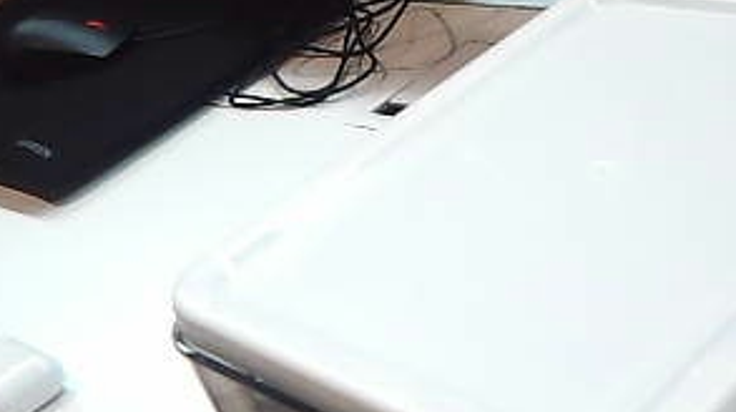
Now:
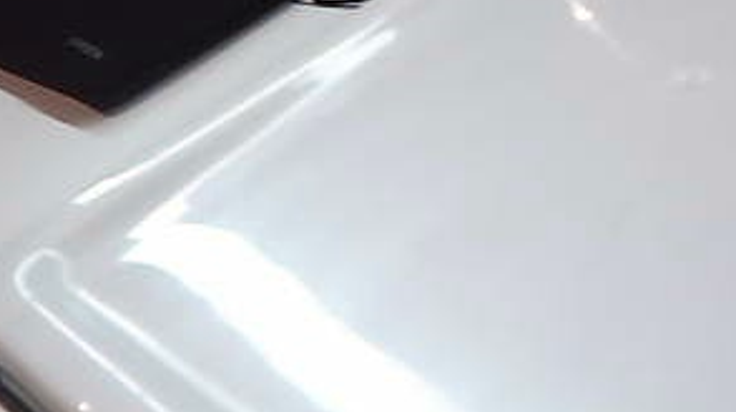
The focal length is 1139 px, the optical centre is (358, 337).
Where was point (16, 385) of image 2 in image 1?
[207, 349]
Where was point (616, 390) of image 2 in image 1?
[568, 313]
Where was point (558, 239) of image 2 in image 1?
[524, 247]
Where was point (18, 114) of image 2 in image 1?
out of view
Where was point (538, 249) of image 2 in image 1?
[514, 253]
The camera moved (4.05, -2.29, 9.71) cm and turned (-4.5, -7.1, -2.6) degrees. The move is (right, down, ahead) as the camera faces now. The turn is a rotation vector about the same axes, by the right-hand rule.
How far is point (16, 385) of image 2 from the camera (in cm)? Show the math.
Same point in image 1: (207, 349)
Lens distortion: small
Corrected for the turn = (207, 349) rotated by (4.5, 7.1, 2.6) degrees = (350, 256)
Parallax in x = 350 - 16 = 334 px
Pixels from centre = 350 - 358 = -8 px
Depth = (focal length · move right - pixels from centre · move ahead) / parallax = (1139 · 4.05 - (-8) · 9.71) / 334 = (4612.95 - (-77.68)) / 334 = 4690.63 / 334 = 14.0 cm
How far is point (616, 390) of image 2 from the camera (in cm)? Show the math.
Same point in image 1: (568, 313)
Lens distortion: small
Corrected for the turn = (568, 313) rotated by (4.5, 7.1, 2.6) degrees = (722, 234)
Parallax in y = 234 - 390 = -156 px
Pixels from centre = 234 - 337 = -103 px
Depth = (focal length · move down - pixels from centre · move ahead) / parallax = (1139 · (-2.29) - (-103) · 9.71) / (-156) = (-2608.31 - (-1000.13)) / (-156) = -1608.18 / (-156) = 10.3 cm
